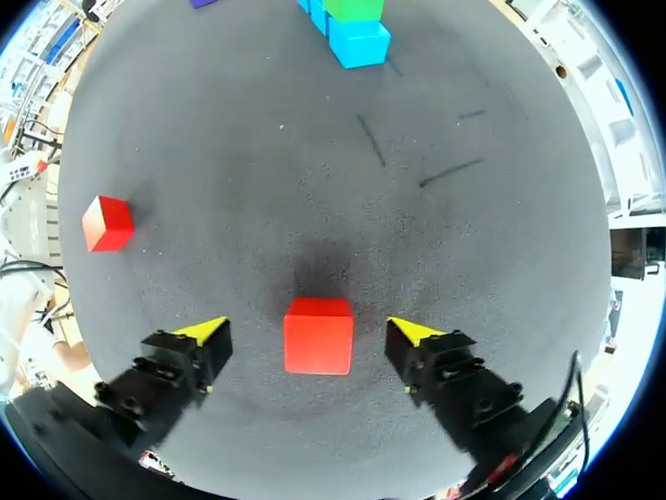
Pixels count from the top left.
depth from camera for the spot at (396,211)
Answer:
12.4 centimetres from the camera.
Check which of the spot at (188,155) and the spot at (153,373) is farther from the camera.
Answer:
The spot at (188,155) is more distant.
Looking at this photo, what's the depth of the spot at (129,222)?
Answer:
About 11.8 centimetres.
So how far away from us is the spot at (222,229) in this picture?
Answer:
Somewhere near 12.3 centimetres.
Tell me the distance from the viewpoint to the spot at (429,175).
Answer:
The depth is 12.3 centimetres.
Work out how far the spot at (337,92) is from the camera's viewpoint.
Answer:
It's 12.0 centimetres away.
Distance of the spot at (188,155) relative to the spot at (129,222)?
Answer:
It's about 6.8 centimetres.
